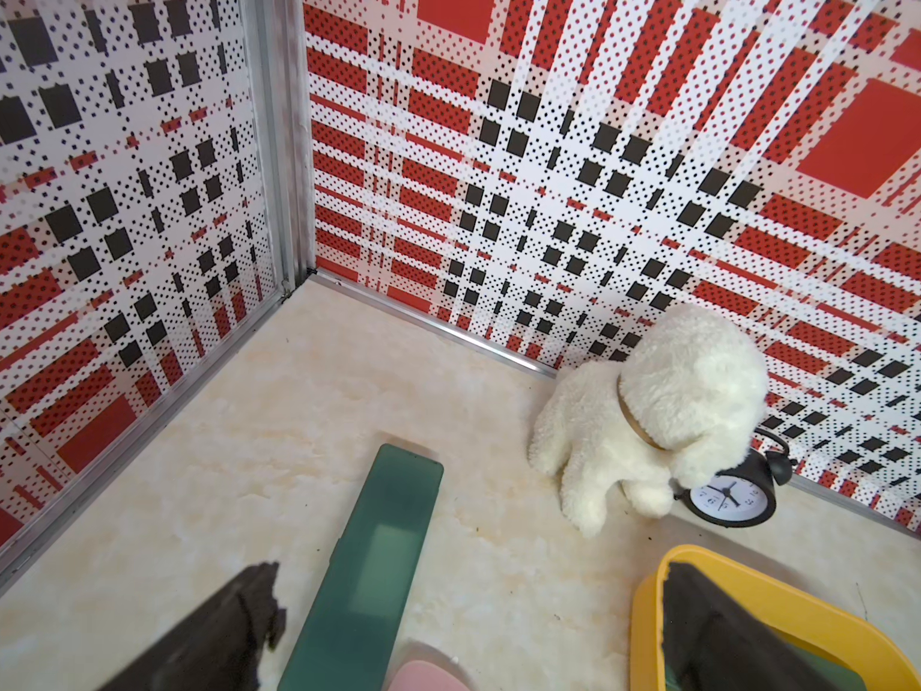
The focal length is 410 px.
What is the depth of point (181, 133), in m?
0.354
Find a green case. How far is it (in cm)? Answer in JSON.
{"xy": [337, 664], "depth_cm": 29.1}
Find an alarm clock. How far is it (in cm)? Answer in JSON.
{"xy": [733, 502], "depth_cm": 44.8}
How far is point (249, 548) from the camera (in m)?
0.341
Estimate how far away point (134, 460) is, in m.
0.360
